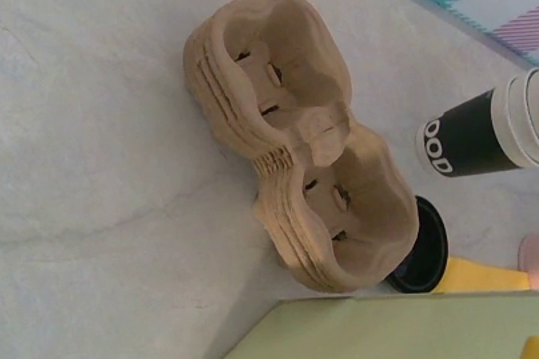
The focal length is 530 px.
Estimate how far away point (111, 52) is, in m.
0.374
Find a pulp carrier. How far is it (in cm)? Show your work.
Position in the image: (298, 159)
Edges: (228, 4), (379, 282)
Size in pixels = √((379 − 228)² + (282 − 4)²) = 316 px
True size ≈ 21.1 cm
Depth = focal length × true size ÷ size in pixels = 530 × 21.1 ÷ 316 = 35.4 cm
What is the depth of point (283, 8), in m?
0.371
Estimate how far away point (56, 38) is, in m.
0.354
